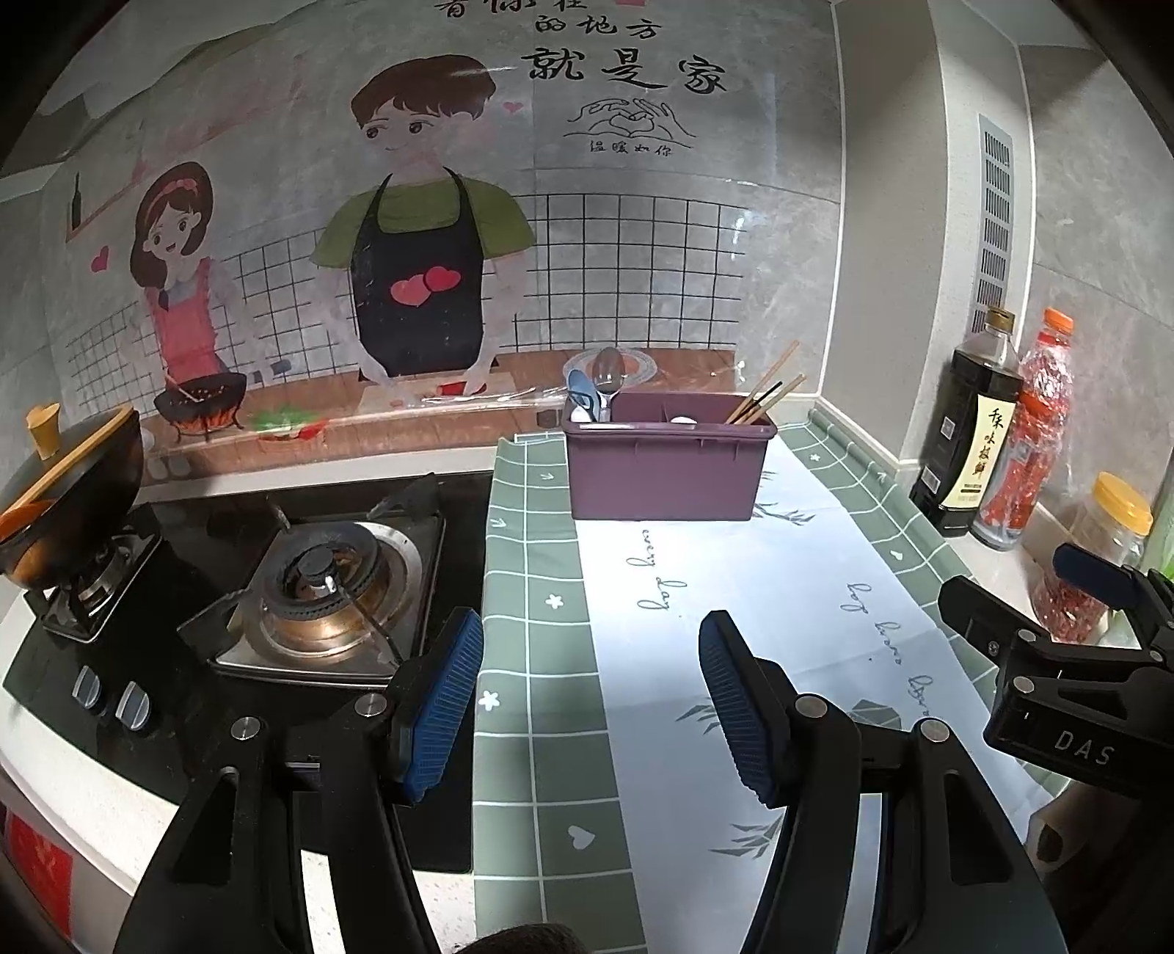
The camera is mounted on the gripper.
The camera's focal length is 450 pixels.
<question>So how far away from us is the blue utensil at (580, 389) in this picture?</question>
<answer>around 426 millimetres</answer>
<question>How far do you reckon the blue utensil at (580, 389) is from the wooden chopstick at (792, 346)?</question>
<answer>around 332 millimetres</answer>
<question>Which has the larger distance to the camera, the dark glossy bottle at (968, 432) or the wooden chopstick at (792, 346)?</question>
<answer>the wooden chopstick</answer>
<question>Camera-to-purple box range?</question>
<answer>around 407 millimetres</answer>
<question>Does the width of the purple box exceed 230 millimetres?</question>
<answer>no</answer>
